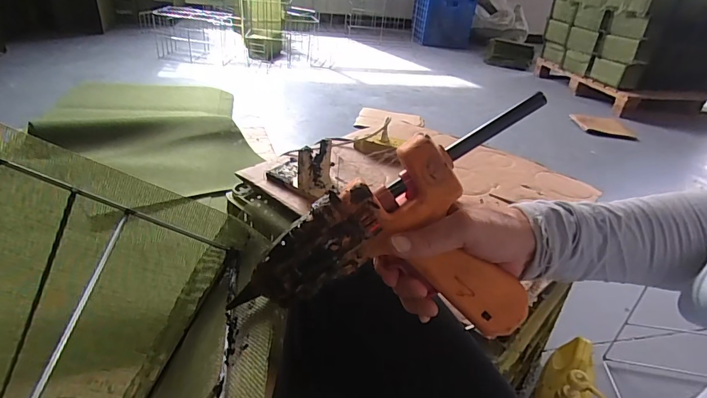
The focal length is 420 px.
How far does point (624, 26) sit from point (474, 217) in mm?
2732

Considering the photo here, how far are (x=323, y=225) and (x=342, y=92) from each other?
7.139 ft

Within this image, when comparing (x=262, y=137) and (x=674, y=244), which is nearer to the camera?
(x=674, y=244)

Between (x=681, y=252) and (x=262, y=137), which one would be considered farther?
(x=262, y=137)

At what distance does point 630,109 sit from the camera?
2.417m

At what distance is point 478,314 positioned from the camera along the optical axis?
0.309 meters

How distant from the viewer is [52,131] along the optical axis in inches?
53.76

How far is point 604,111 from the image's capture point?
2.491 m

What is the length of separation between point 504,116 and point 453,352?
0.934 feet

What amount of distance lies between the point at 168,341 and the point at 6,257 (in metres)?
0.155

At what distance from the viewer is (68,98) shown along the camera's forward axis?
1.687 metres

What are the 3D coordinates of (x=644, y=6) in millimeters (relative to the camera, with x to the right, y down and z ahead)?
(1561, -1030, 2253)

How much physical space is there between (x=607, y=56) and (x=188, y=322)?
278.6 centimetres

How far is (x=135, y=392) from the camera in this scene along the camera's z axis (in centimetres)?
45.0

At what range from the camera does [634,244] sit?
33.0 centimetres

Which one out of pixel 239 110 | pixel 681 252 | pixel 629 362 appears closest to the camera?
pixel 681 252

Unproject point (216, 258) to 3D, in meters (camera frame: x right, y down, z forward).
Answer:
(-0.122, 0.053, 0.374)

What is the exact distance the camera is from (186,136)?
1558mm

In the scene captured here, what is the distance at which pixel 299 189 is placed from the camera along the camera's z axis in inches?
30.33

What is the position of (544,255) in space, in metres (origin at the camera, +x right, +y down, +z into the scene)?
(0.139, 0.041, 0.306)

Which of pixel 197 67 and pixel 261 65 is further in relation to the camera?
pixel 261 65

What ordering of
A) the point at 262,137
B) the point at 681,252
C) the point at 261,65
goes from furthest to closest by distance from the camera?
the point at 261,65, the point at 262,137, the point at 681,252

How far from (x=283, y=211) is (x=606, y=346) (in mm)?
786
